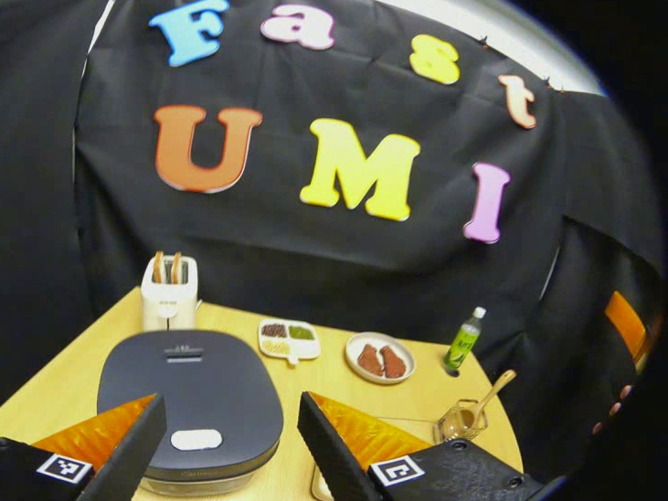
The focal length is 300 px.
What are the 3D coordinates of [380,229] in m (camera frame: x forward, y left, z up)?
(0.884, -0.144, 0.074)

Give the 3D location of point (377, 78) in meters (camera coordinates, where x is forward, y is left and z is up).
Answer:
(0.727, -0.178, 0.570)

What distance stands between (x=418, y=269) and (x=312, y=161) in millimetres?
480

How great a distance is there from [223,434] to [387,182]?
80.6 centimetres

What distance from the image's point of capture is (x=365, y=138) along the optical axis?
0.788 metres

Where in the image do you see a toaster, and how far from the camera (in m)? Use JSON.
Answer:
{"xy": [169, 293], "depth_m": 0.474}

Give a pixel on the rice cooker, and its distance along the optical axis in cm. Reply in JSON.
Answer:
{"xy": [192, 405], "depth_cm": 22.0}

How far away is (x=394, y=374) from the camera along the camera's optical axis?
620 millimetres

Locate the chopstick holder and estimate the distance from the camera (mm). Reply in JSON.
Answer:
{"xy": [461, 420], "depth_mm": 442}

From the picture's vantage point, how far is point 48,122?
442 millimetres

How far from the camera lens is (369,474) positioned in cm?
6.7

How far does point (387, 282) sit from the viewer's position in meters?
0.926

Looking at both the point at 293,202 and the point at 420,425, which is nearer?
the point at 420,425

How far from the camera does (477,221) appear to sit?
0.861 metres

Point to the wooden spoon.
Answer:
(490, 390)

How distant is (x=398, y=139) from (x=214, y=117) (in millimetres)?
526

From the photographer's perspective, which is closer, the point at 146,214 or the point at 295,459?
the point at 295,459

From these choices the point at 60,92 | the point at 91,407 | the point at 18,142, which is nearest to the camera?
the point at 91,407

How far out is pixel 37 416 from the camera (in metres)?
0.197

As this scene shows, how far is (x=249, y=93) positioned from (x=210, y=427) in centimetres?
84.1

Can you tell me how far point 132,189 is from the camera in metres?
0.685
